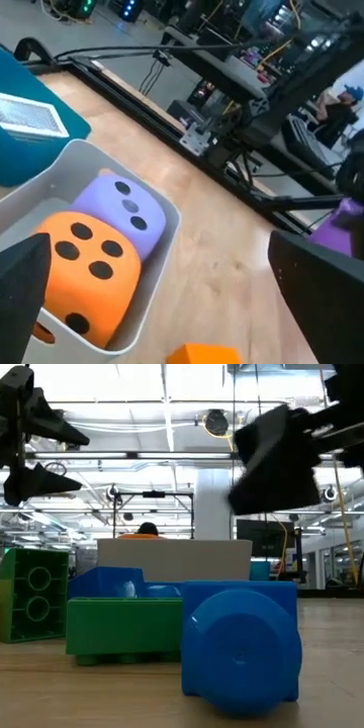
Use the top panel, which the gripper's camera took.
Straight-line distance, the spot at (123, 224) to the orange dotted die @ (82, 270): 7.2 cm.
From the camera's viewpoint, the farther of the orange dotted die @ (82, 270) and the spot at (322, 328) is the orange dotted die @ (82, 270).
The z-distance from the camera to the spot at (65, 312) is 18.9 cm.
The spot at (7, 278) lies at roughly 7.1 cm from the camera.
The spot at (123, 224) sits 26.8 cm from the camera.
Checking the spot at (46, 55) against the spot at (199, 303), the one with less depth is the spot at (199, 303).
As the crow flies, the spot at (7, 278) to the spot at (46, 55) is 61.3 cm.
